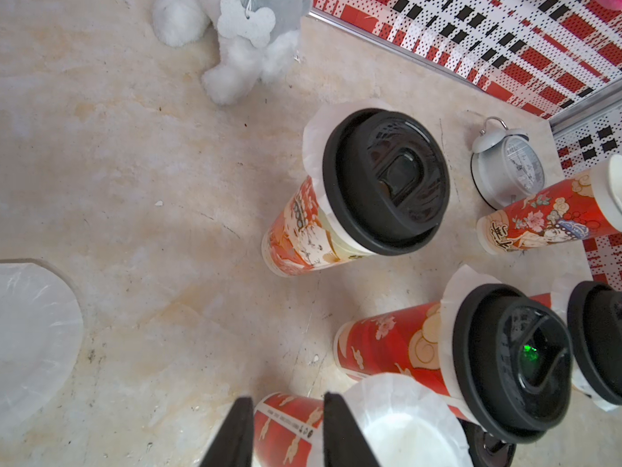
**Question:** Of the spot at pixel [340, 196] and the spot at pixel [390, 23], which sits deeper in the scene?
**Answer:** spot at pixel [390, 23]

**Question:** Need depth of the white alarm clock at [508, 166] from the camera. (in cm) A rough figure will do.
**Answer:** 51

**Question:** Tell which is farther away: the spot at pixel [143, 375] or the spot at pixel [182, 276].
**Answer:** spot at pixel [182, 276]

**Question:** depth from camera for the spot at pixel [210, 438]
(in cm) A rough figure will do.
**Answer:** 26

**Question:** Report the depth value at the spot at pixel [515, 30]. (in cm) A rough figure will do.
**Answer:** 59

